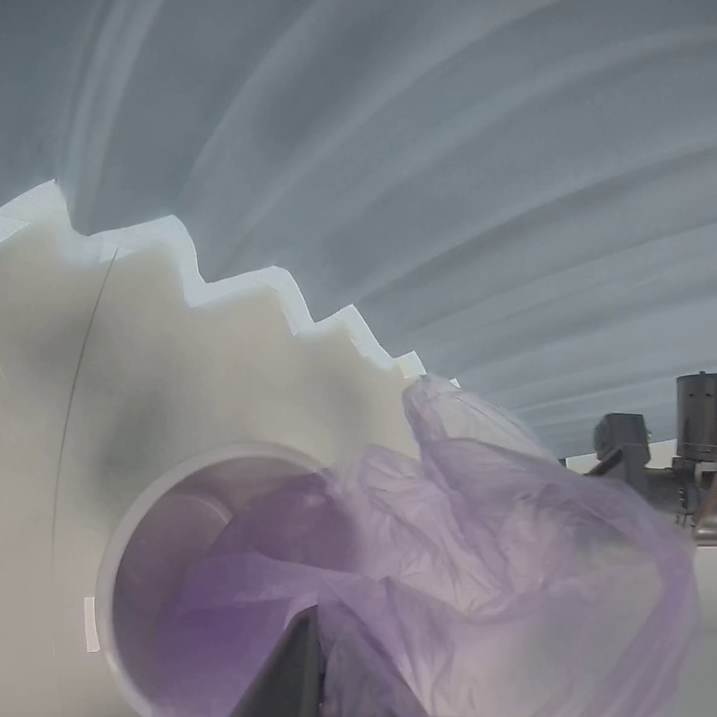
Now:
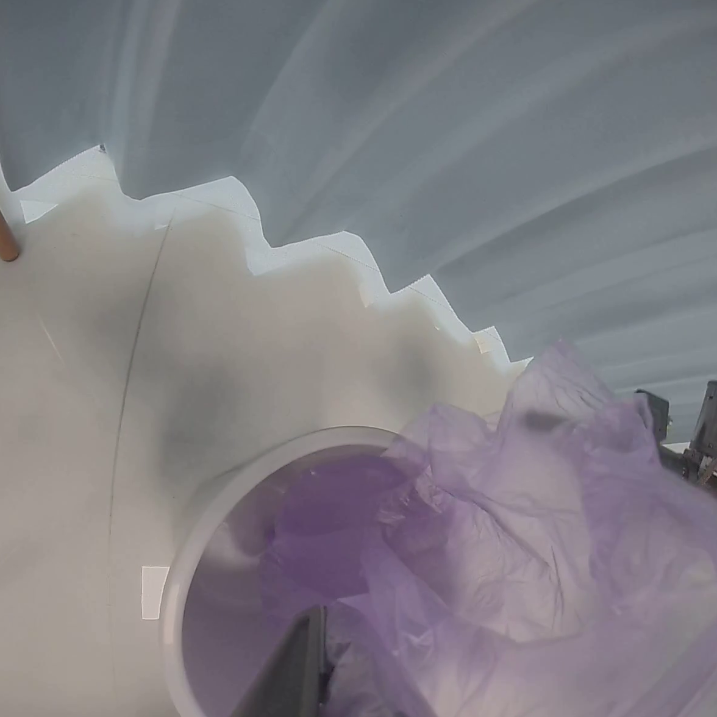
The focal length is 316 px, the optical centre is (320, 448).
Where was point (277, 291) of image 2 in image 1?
[209, 323]
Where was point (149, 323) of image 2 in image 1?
[91, 352]
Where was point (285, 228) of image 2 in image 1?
[218, 264]
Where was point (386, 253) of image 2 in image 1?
[312, 288]
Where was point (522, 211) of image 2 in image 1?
[429, 250]
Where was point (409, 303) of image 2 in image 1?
[333, 331]
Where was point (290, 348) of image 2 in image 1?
[220, 376]
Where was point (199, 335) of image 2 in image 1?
[136, 363]
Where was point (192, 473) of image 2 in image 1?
[129, 491]
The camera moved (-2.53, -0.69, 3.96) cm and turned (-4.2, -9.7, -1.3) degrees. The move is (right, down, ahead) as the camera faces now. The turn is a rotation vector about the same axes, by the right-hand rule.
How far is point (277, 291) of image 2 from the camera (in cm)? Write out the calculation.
Same point in image 1: (209, 323)
Lens distortion: too large to triangulate
Estimated depth: about 38.9 cm
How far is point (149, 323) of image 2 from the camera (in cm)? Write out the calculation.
Same point in image 1: (91, 352)
Lens distortion: too large to triangulate
Estimated depth: about 31.2 cm
